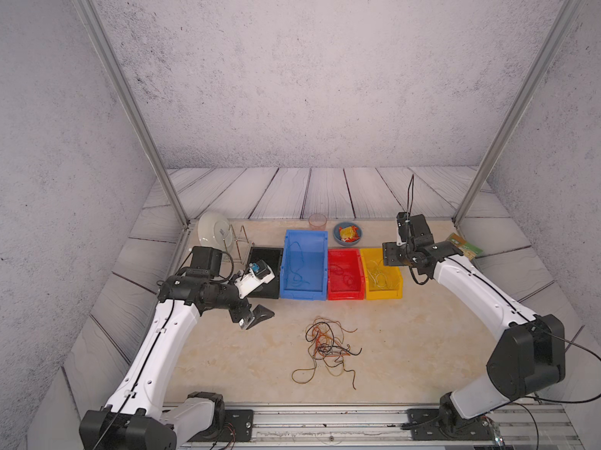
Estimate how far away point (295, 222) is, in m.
1.234
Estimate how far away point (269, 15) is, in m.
0.739
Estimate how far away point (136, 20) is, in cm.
74.4
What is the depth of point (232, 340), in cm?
89.8
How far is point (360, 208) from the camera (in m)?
1.230
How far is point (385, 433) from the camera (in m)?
0.735
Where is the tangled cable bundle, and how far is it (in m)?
(324, 336), 0.882 m
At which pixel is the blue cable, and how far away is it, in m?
(302, 254), 1.109 m
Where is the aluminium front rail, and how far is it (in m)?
(372, 426), 0.756 m
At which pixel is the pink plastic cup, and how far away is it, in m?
(319, 222), 1.153 m
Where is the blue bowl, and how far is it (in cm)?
(343, 224), 116.2 cm
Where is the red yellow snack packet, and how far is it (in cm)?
(349, 233), 113.3 cm
